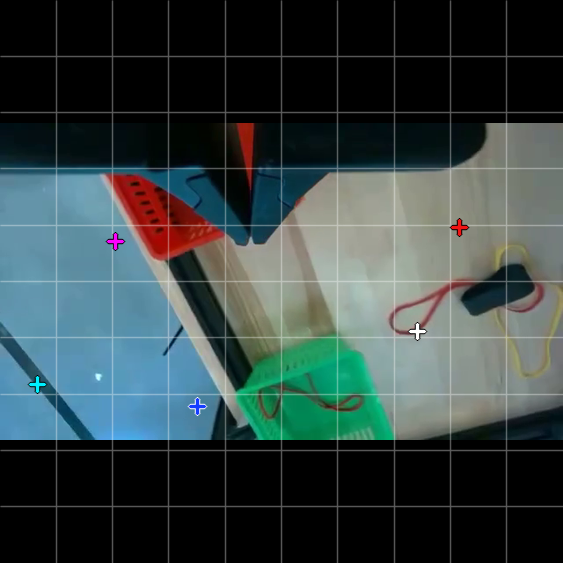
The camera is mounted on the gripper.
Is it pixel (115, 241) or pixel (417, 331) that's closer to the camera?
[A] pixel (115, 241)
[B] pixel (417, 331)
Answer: [B]
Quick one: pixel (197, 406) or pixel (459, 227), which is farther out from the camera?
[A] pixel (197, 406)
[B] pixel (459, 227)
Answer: [A]
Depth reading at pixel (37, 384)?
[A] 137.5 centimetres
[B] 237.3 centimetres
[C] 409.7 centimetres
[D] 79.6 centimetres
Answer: [A]
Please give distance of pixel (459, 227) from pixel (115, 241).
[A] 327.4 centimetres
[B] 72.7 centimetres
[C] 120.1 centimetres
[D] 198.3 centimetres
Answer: [C]
